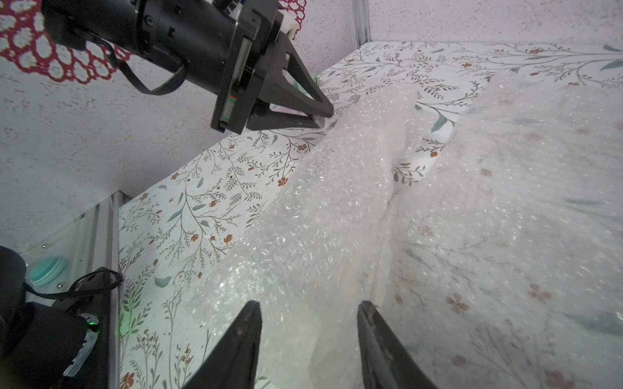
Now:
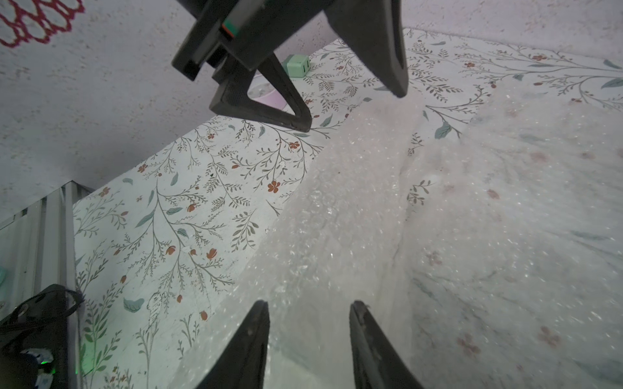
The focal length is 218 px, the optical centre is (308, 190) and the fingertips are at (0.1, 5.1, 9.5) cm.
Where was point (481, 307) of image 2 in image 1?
[470, 270]
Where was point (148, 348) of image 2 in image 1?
[173, 315]
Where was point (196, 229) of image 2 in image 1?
[216, 220]
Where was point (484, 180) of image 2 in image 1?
[477, 161]
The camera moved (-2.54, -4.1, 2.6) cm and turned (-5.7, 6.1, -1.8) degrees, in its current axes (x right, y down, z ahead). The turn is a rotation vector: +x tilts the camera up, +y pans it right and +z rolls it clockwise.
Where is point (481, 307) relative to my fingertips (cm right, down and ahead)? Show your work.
Same point in image 1: (470, 270)
Lens distortion: small
With the camera's turn undone = (470, 270) rotated by (5.7, -6.1, 1.8) degrees = (430, 246)
Disparity in y = 246 − 307 = -61 px
Pixels from centre = 246 − 190 = 56 px
Depth = (focal length × move down − pixels from centre × move ahead) ÷ disparity = (218 × (-4.1) − 56 × 2.6) ÷ (-61) = (-893.8 − 145.6) ÷ (-61) = -1039.4 ÷ (-61) = 17.0 cm
Right of the camera ≈ 13.5 cm
Down from the camera ≈ 8.5 cm
From the fingertips = (right, down, depth) − fingertips = (13.5, 8.5, 17.0) − (0.1, 5.1, 9.5) = (13.4, 3.4, 7.5) cm
Is that point where the fingertips would close? no
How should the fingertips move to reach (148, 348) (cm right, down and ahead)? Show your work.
Same point in image 1: (173, 315)
Lens distortion: small
With the camera's turn undone = (173, 315) rotated by (5.7, -6.1, 1.8) degrees = (143, 291)
Disparity in y = 291 − 348 = -57 px
Pixels from centre = 291 − 190 = 101 px
Depth = (focal length × move down − pixels from centre × move ahead) ÷ disparity = (218 × (-4.1) − 101 × 2.6) ÷ (-57) = (-893.8 − 262.6) ÷ (-57) = -1156.4 ÷ (-57) = 20.3 cm
Right of the camera ≈ -14.9 cm
Down from the camera ≈ 13.8 cm
From the fingertips = (right, down, depth) − fingertips = (-14.9, 13.8, 20.3) − (0.1, 5.1, 9.5) = (-15.0, 8.7, 10.8) cm
Is that point where the fingertips would close? no
